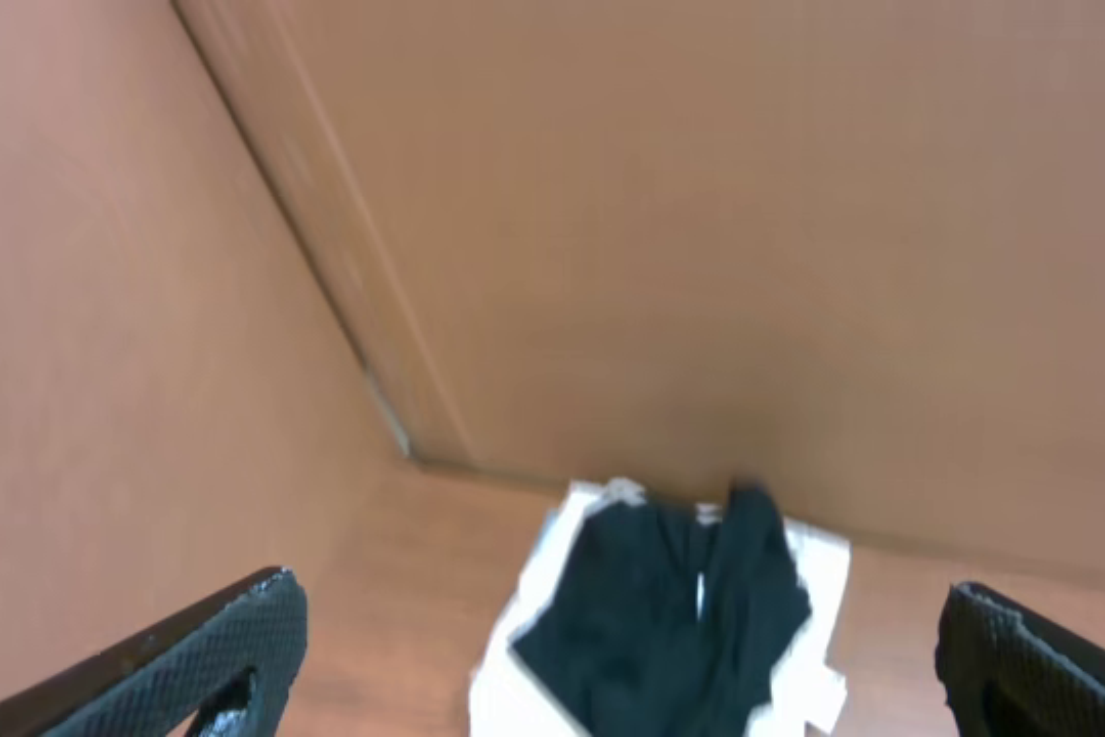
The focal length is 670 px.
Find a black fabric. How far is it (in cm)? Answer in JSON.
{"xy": [653, 668], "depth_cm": 49.6}
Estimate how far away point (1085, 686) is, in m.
0.07
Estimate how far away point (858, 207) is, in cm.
41.6
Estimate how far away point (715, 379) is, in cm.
57.3
